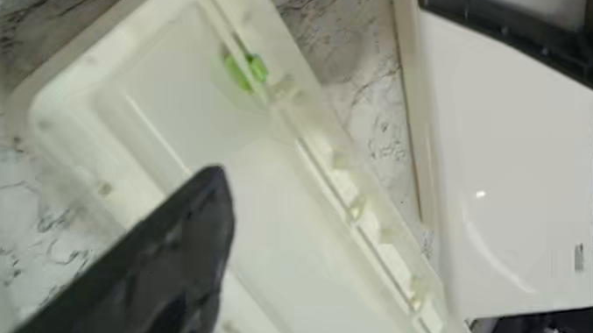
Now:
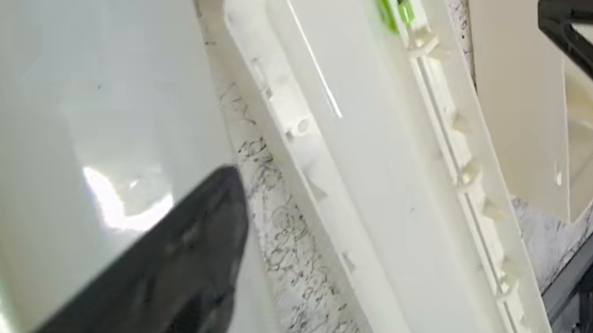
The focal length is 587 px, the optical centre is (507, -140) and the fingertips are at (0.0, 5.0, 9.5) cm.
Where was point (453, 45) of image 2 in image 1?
[319, 96]
